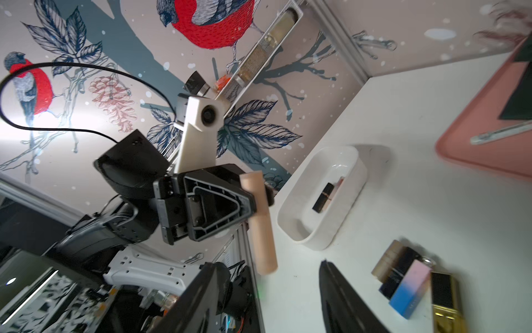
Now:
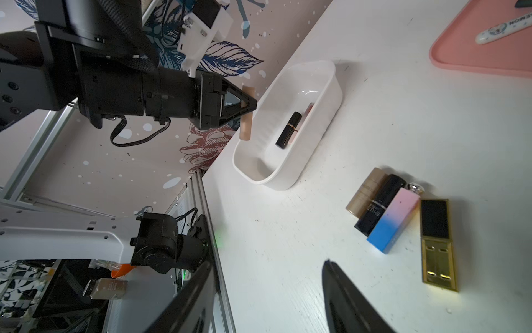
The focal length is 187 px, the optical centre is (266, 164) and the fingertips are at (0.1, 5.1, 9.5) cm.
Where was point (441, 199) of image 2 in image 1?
[447, 274]
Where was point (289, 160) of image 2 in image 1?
[324, 225]
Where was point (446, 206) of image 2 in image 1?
[450, 280]
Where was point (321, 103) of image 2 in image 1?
[349, 180]
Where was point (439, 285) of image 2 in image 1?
out of view
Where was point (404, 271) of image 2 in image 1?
out of view
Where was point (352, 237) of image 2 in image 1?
[376, 300]
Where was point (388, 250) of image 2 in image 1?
[409, 316]
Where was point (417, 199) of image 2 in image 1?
[428, 271]
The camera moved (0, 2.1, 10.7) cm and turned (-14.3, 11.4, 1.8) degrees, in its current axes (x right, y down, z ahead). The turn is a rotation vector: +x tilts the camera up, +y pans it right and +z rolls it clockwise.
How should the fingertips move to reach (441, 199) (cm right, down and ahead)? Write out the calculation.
In image 1: (447, 274)
Lens distortion: small
With the camera's turn undone = (447, 274) rotated by (14.3, -11.4, -1.8) degrees = (376, 204)
Disparity in x = 376 - 441 = -65 px
Pixels from centre = 376 - 266 = 110 px
Depth = (focal length * move right - pixels from centre * move ahead) / disparity = (187 * 0 - 110 * 10.7) / (-65) = (0 - 1177) / (-65) = -1177 / (-65) = 18.1 cm
Right of the camera ~ 16.9 cm
Down from the camera ~ 3.2 cm
From the fingertips = (right, down, depth) - fingertips = (16.9, 3.2, 18.1) - (0.1, 5.1, 9.5) = (16.8, -1.9, 8.6) cm
If I closed now, would that point be between the fingertips? no
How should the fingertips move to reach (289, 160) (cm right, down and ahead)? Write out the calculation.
In image 1: (324, 225)
Lens distortion: small, but non-square pixels can throw off triangulation
Estimated depth ~ 30.3 cm
Right of the camera = (x - centre x) * depth / focal length = (289 - 266) * 30.3 / 187 = 3.7 cm
Down from the camera = (y - centre y) * depth / focal length = (160 - 164) * 30.3 / 187 = -0.6 cm
From the fingertips = (right, down, depth) - fingertips = (3.7, -0.6, 30.3) - (0.1, 5.1, 9.5) = (3.6, -5.7, 20.8) cm
If I closed now, would that point be between the fingertips? no
